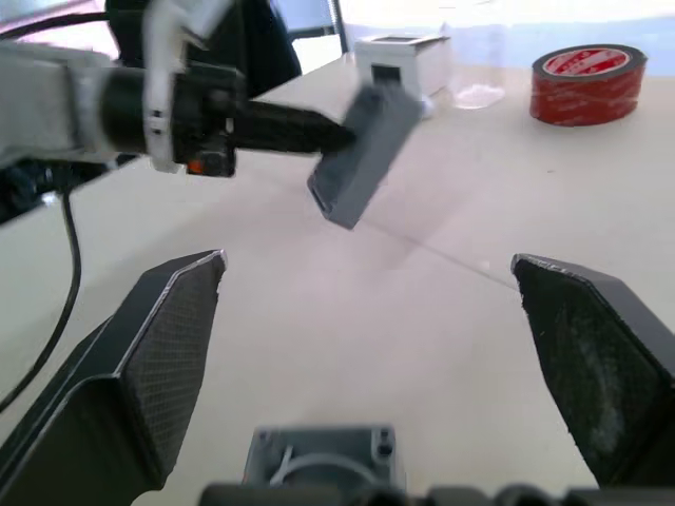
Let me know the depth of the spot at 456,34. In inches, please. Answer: 21.1 in
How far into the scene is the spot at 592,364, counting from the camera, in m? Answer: 0.071 m
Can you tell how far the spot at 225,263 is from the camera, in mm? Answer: 104 mm
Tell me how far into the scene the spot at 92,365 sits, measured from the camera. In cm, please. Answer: 5.8 cm
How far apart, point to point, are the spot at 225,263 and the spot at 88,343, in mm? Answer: 44 mm
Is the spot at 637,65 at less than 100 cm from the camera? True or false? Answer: true
